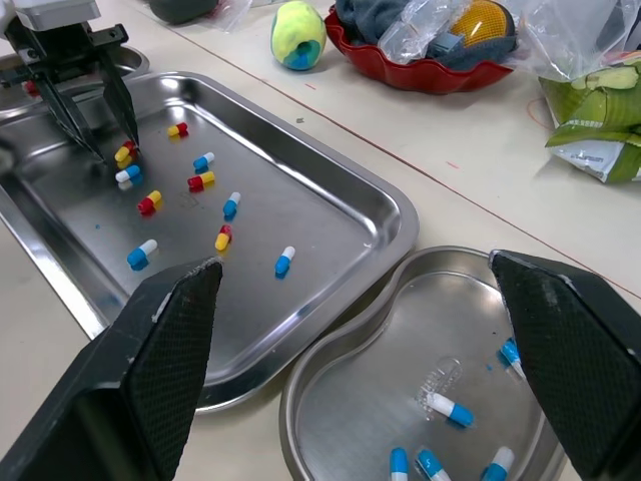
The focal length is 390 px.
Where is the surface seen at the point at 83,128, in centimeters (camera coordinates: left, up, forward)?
(19.0, 9.0, 30.9)

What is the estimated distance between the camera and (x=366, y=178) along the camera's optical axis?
0.30 meters

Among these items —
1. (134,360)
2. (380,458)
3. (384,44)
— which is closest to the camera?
(134,360)

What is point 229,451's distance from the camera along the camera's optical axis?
17.8cm

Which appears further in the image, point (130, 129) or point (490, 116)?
point (490, 116)

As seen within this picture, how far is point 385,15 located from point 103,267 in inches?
14.98

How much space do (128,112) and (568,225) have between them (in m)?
0.37

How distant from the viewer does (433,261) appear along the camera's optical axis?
257 millimetres

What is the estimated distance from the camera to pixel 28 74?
290mm

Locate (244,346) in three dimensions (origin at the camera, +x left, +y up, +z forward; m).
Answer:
(0.043, -0.058, 0.217)

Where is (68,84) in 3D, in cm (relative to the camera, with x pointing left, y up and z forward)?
(21.5, 13.3, 32.8)

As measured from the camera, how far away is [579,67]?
1.109 feet

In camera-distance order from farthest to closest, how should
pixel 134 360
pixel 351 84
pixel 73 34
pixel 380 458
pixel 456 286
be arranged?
pixel 351 84, pixel 73 34, pixel 456 286, pixel 380 458, pixel 134 360

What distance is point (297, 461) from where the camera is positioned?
0.16 metres

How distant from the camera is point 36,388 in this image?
19.2 cm

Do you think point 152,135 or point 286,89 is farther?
point 286,89

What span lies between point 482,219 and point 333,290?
13.7 centimetres

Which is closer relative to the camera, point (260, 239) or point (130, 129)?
point (260, 239)

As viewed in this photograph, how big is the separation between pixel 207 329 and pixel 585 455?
0.08m

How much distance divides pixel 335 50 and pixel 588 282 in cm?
50.5

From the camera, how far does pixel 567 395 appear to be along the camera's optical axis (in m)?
0.07

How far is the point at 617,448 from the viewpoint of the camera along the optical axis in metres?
0.06

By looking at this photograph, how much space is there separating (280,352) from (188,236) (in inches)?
4.67
